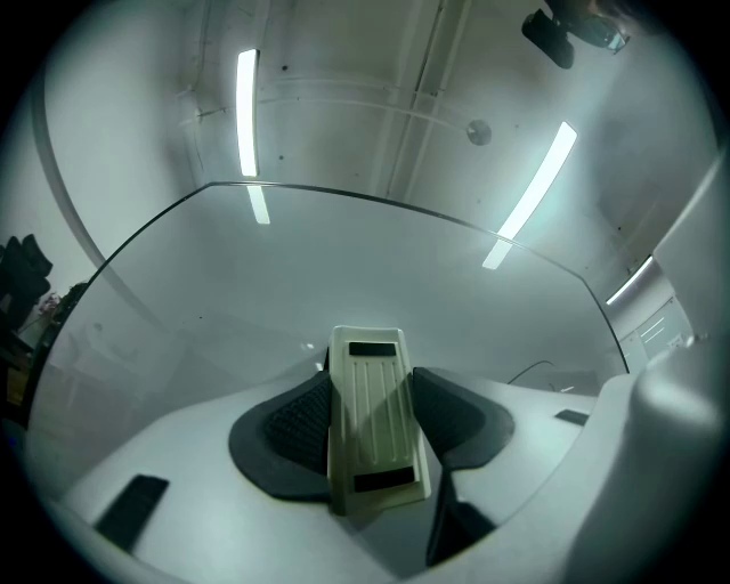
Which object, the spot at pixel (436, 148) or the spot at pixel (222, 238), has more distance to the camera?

The spot at pixel (436, 148).

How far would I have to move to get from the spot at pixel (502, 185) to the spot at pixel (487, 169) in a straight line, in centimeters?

30 centimetres.

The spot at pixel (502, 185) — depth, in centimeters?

165 centimetres.

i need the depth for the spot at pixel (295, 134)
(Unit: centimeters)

153 centimetres.

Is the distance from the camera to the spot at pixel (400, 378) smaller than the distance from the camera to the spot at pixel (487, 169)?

Yes.

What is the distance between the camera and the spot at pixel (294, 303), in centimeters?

16 centimetres.

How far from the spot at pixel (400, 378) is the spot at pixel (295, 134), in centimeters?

250 centimetres.

